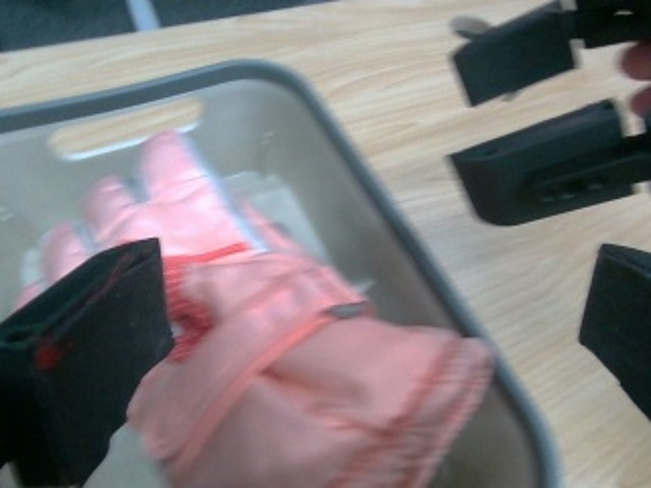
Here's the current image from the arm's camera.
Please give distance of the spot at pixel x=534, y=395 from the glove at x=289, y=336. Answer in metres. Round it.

About 0.21 metres

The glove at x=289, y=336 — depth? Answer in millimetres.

About 114 millimetres

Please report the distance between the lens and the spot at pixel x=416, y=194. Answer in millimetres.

About 333 millimetres

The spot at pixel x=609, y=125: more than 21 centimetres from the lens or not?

Nope

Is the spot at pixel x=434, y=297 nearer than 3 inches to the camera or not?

Nope

